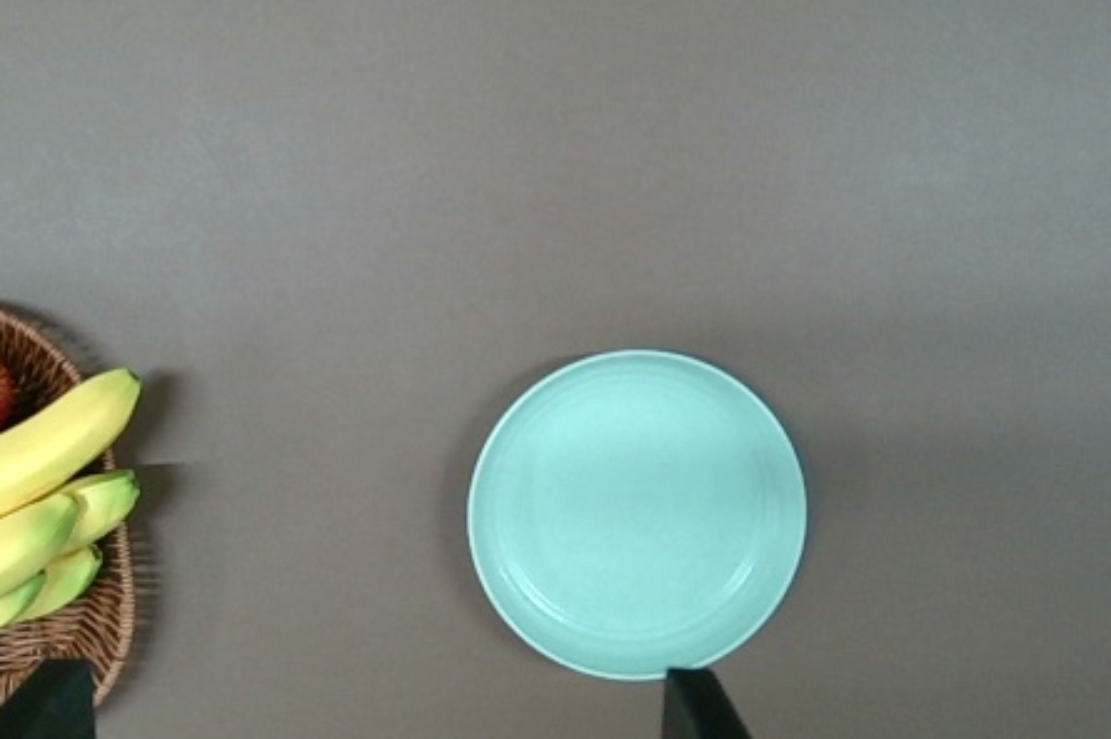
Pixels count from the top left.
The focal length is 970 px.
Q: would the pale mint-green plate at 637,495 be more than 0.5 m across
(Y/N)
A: N
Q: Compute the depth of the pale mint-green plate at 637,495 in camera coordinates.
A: Roughly 58.9 cm from the viewpoint.
